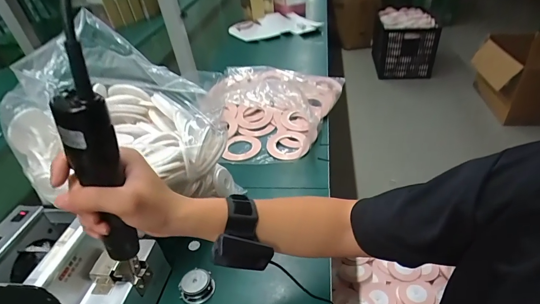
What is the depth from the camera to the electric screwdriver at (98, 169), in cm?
34.9
